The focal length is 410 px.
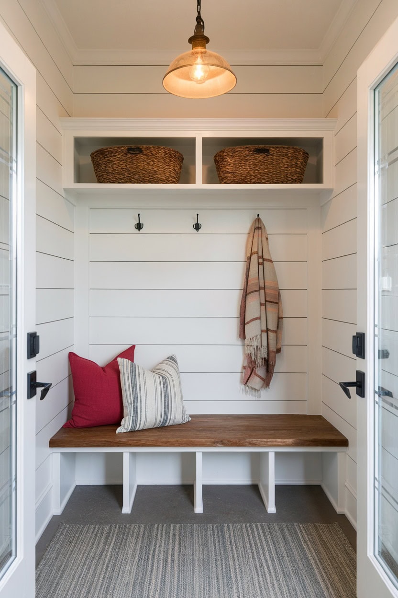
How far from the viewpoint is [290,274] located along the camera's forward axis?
2.64 meters

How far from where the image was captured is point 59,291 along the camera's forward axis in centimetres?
234

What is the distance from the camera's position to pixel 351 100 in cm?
209

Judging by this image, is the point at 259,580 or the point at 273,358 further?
the point at 273,358

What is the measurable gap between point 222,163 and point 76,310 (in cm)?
127

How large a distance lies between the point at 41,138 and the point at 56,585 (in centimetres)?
200

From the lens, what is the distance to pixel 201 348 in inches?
104

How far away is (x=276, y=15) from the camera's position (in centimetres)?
219

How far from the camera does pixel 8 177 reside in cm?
136

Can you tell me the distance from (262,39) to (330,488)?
264cm

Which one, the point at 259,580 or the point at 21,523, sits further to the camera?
the point at 259,580

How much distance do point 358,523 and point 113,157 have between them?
2.08m

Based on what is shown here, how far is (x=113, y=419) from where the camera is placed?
242 cm

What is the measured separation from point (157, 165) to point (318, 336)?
4.69 ft

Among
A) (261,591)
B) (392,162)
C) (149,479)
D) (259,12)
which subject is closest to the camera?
(392,162)

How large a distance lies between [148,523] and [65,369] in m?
0.97

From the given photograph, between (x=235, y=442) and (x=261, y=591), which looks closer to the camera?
(x=261, y=591)

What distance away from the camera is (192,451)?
2.25 metres

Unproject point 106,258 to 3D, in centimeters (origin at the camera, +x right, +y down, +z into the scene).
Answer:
(-59, -26, 264)

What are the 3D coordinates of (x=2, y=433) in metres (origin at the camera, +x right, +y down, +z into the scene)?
(-0.63, 0.43, 1.33)

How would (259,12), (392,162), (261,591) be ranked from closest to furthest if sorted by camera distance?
(392,162) → (261,591) → (259,12)

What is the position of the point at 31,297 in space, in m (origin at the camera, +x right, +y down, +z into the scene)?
(-0.60, -0.01, 1.48)

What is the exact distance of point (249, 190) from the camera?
2457mm
